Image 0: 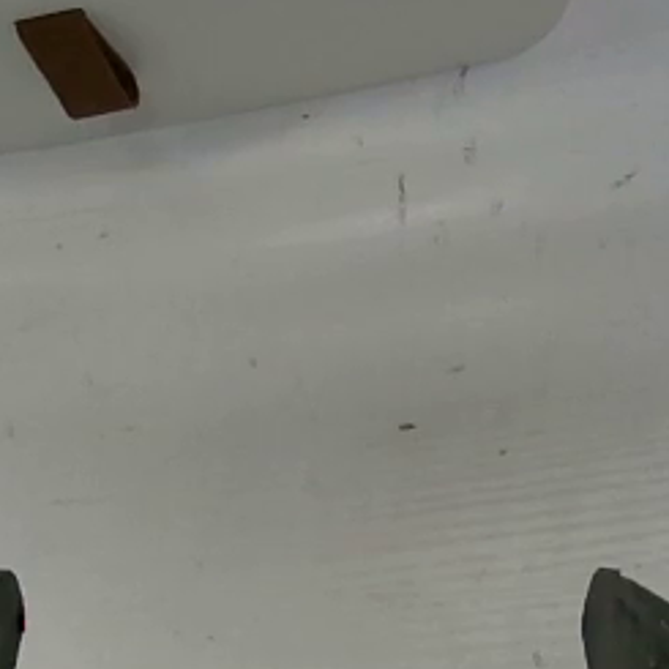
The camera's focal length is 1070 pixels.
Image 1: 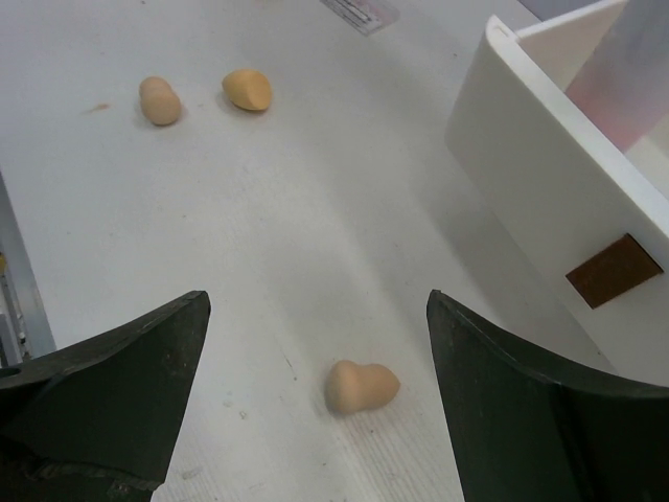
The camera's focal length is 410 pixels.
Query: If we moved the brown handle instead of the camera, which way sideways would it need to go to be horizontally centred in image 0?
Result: right
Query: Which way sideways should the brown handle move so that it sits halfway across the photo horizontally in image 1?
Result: left
